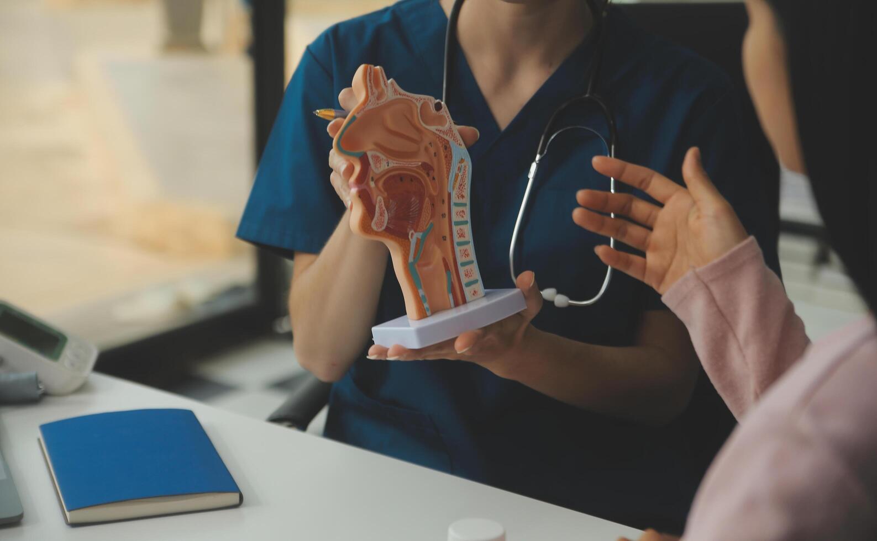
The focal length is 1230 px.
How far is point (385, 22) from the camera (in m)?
1.267
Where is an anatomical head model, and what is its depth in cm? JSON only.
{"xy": [412, 192], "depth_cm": 105.0}
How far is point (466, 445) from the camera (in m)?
1.213
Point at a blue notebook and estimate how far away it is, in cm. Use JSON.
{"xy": [134, 465], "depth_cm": 102.5}
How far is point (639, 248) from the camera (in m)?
1.080
